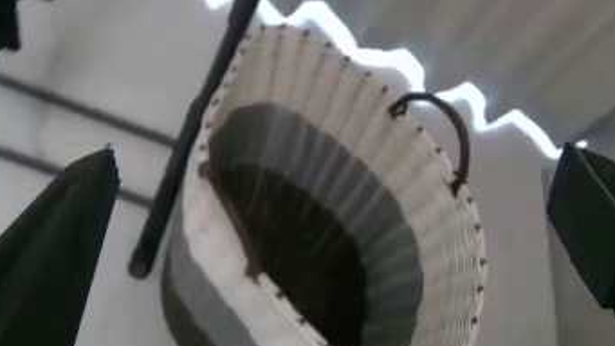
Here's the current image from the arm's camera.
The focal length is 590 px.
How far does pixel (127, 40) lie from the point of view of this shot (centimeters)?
121.3 cm
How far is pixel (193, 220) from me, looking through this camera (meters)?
0.696 m
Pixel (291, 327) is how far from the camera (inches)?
24.3 in
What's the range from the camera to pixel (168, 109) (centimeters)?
118.5 cm
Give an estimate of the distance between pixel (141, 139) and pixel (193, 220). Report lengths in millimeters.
491 mm
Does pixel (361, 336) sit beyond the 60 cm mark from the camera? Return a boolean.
true
